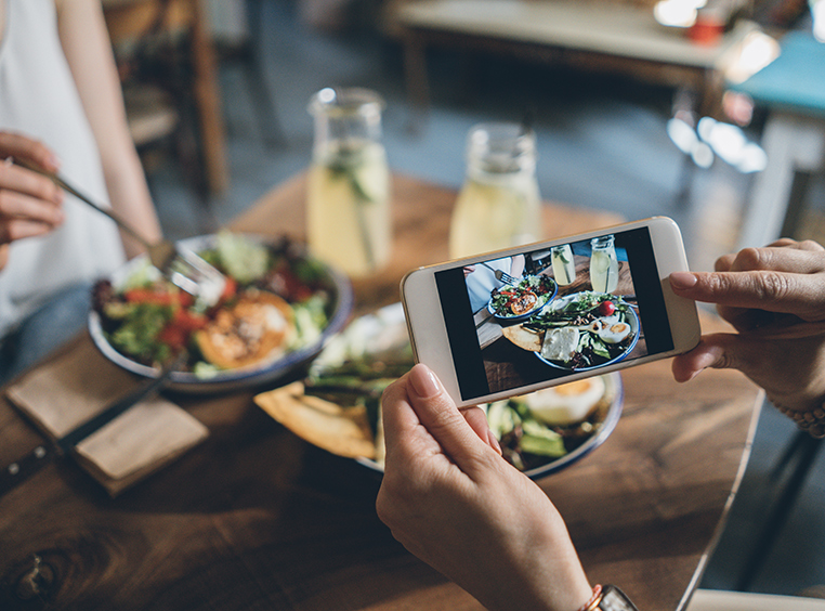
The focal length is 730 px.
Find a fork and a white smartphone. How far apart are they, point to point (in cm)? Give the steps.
Fork: at (157, 252), depth: about 55.8 cm
White smartphone: at (551, 310), depth: about 37.7 cm
Offset in the image plane: about 27.1 cm
Depth offset = 55.8 - 37.7 = 18.1 cm
Straight-line distance = sqrt(offset in the image plane^2 + depth offset^2) = sqrt(27.1^2 + 18.1^2) = 32.6 cm
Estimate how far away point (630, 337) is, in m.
0.382
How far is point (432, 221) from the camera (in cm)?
67.7
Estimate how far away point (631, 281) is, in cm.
38.0
